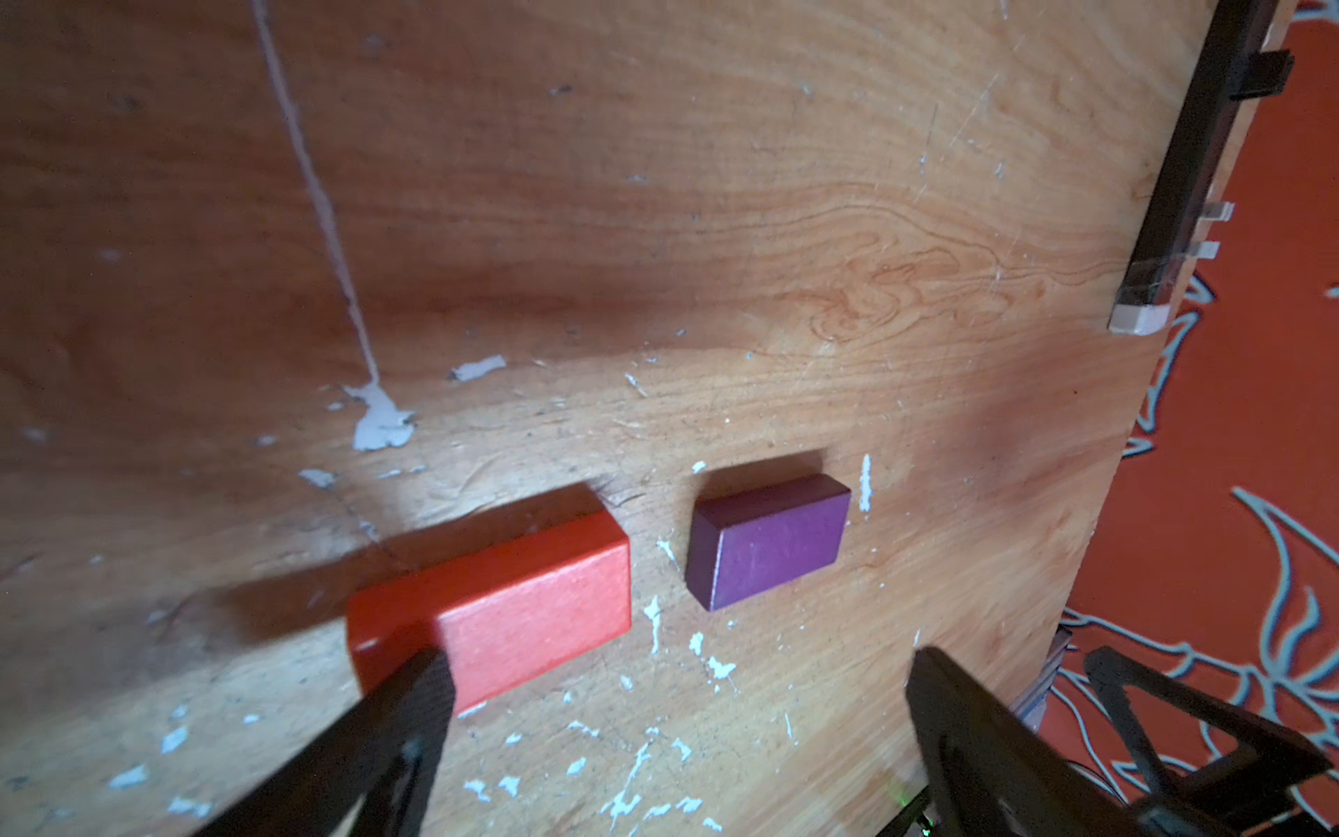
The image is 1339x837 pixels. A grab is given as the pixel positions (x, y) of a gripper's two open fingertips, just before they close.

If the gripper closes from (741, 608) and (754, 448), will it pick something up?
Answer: Yes

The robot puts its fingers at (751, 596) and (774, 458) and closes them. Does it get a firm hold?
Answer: Yes

